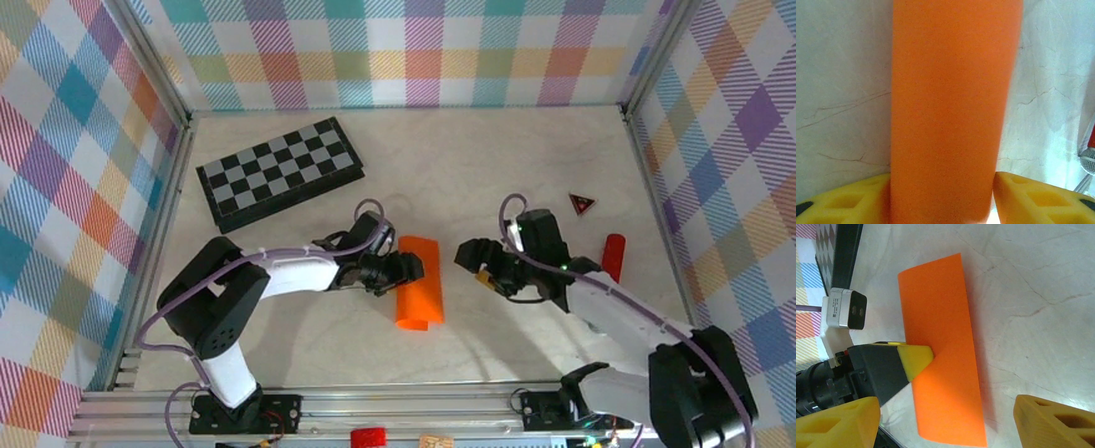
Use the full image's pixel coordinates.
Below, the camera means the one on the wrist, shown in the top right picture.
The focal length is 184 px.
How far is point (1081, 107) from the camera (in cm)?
28.0
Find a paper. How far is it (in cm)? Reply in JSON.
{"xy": [950, 107], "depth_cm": 6.8}
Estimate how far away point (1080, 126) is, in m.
0.310
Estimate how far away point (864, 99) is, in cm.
7.4
